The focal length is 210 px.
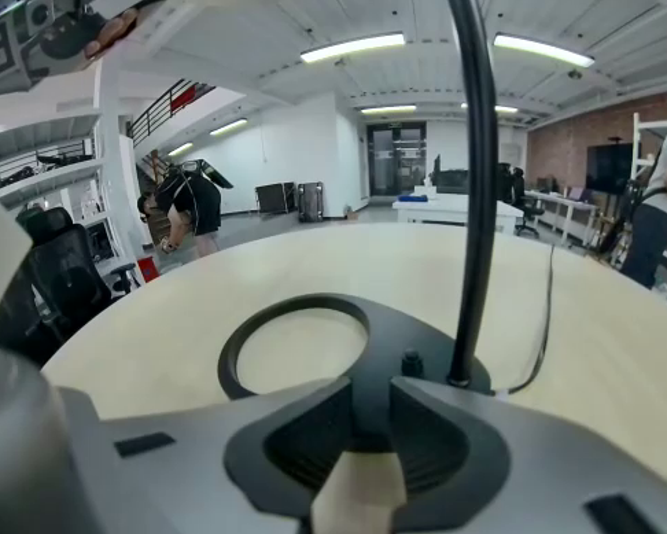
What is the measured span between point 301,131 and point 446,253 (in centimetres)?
472.6

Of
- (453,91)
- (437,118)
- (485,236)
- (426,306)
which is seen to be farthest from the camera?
(437,118)

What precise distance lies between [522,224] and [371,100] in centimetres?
402.6

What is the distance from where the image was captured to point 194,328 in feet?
0.69

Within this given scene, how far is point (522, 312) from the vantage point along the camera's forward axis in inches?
6.03

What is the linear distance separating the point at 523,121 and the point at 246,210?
7.39m

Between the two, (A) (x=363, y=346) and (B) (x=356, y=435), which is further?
(A) (x=363, y=346)

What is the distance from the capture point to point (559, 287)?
0.17m

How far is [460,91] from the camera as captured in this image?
9.831ft

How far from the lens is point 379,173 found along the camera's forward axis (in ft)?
17.33

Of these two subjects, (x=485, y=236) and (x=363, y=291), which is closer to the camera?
(x=485, y=236)

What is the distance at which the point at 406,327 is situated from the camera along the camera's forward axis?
14.9cm

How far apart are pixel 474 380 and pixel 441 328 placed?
2.84 inches

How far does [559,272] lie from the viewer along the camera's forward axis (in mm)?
203

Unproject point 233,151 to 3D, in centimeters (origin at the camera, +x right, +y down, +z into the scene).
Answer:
(-251.0, -279.3, 463.6)

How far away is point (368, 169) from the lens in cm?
533.9

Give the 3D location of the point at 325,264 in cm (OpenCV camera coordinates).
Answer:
(-1.2, -0.4, 33.6)

